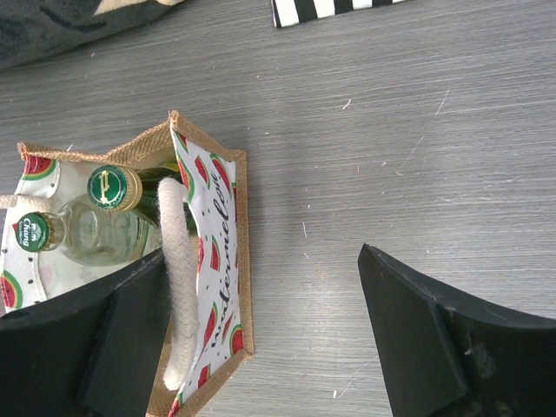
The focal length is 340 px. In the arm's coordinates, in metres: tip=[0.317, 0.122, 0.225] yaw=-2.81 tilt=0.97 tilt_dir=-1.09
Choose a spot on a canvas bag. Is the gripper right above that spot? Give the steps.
Canvas bag: at (213, 252)
Going straight down, the gripper lands at: (315, 245)
Error right in the image ≈ -0.063 m
Error up in the image ≈ -0.004 m
Image right, in the arm's axes = (cos(yaw), sin(yaw)) = (cos(-2.81), sin(-2.81)) = (-0.946, -0.326)
Image up, in the arm's axes = (-sin(yaw), cos(yaw)) = (0.326, -0.946)
Move = error right × image right + error up × image up = -0.063 × (-0.946, -0.326) + (-0.004) × (0.326, -0.946) = (0.058, 0.024) m
Goal = tip + move = (0.317, 0.122) + (0.058, 0.024) = (0.375, 0.146) m
Distance to move = √(0.058² + 0.024²) = 0.063 m
Lined up (within 0.02 m)? 0.063 ≥ 0.02, so no
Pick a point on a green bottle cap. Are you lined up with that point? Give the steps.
Green bottle cap: at (111, 186)
Going straight down, the gripper lands at: (315, 245)
Error right in the image ≈ -0.096 m
Error up in the image ≈ 0.036 m
Image right, in the arm's axes = (cos(yaw), sin(yaw)) = (cos(-2.81), sin(-2.81)) = (-0.946, -0.326)
Image up, in the arm's axes = (-sin(yaw), cos(yaw)) = (0.326, -0.946)
Move = error right × image right + error up × image up = -0.096 × (-0.946, -0.326) + 0.036 × (0.326, -0.946) = (0.103, -0.003) m
Goal = tip + move = (0.317, 0.122) + (0.103, -0.003) = (0.420, 0.119) m
Distance to move = √(0.103² + (-0.003)²) = 0.103 m
Lined up (within 0.02 m)? 0.103 ≥ 0.02, so no
